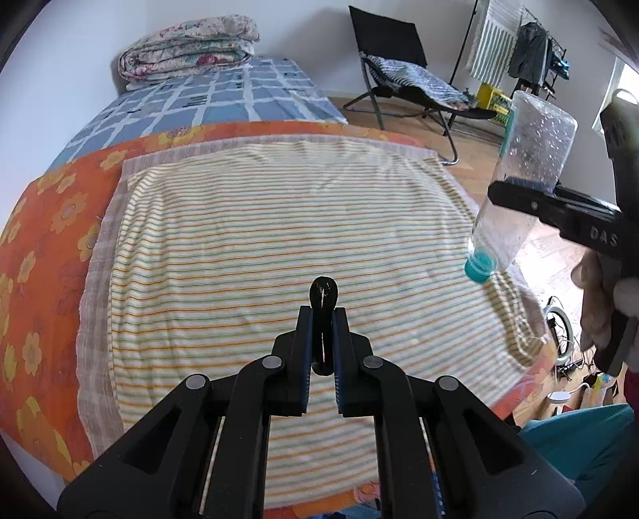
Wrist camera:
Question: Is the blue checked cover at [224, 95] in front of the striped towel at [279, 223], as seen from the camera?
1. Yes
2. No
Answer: 2.

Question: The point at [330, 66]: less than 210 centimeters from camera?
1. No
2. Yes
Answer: 2.

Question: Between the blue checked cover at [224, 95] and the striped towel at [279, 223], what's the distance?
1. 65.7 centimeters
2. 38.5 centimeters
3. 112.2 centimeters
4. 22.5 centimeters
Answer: 1.

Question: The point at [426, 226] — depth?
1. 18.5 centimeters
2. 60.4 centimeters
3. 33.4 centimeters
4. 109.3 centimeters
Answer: 3.

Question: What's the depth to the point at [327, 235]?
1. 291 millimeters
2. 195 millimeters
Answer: 1.

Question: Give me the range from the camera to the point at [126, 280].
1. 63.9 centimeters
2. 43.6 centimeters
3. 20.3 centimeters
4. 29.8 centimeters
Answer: 3.

